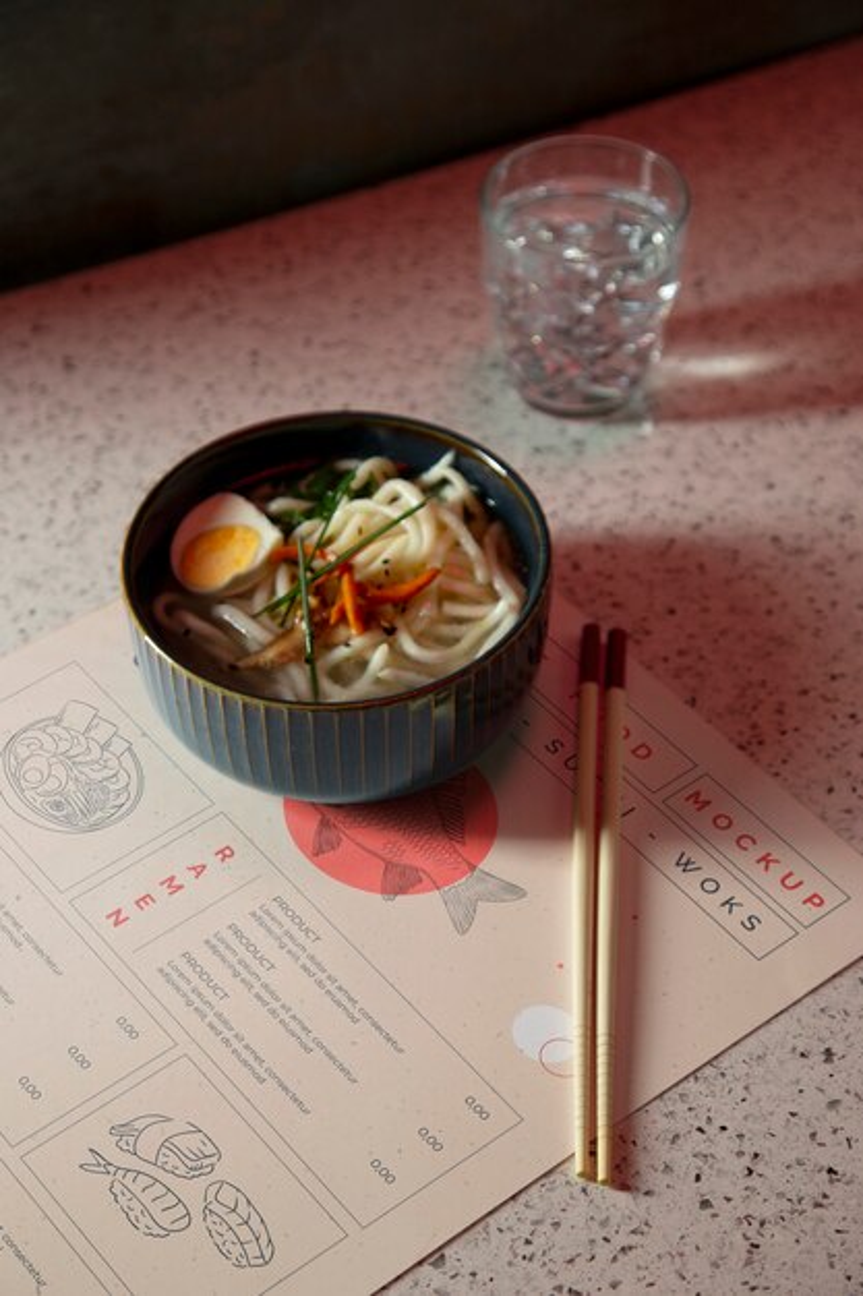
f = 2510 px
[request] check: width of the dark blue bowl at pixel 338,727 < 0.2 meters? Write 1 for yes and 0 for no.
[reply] 1
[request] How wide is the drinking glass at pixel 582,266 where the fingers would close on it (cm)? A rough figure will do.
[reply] 7 centimeters.
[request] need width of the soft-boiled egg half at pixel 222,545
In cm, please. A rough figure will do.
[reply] 3 centimeters.
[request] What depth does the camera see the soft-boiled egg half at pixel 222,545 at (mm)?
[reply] 806 millimeters.
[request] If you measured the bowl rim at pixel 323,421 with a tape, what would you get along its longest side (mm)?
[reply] 135 millimeters.
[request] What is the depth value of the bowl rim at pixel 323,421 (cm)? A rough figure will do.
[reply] 82 centimeters.
